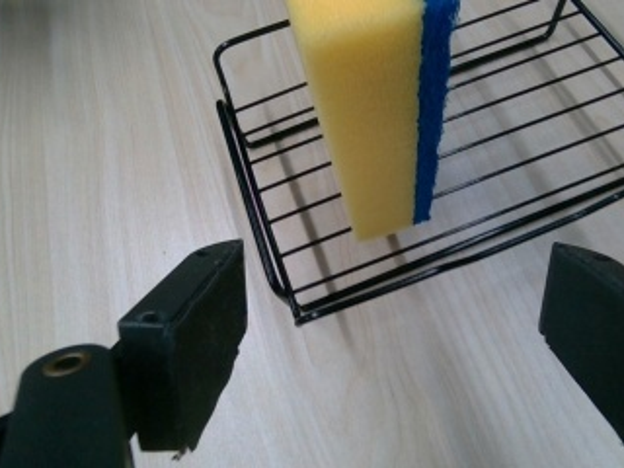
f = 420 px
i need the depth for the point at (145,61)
30.4 centimetres.
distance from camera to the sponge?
10.4 centimetres.
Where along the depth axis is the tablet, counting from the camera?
Tablet not found.
